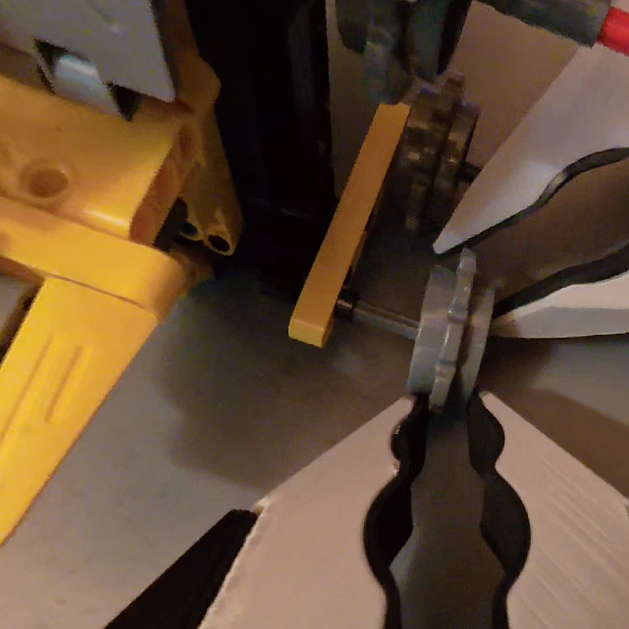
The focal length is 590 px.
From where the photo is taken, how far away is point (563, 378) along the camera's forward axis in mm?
160

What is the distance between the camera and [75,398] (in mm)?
83

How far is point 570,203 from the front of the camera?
0.619 feet

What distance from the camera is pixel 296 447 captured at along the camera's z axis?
0.505 ft

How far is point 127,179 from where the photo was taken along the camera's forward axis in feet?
0.300

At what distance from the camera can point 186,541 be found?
0.144 metres

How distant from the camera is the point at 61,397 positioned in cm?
8.3

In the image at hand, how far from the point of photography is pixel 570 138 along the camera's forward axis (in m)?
0.126

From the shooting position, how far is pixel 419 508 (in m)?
0.145
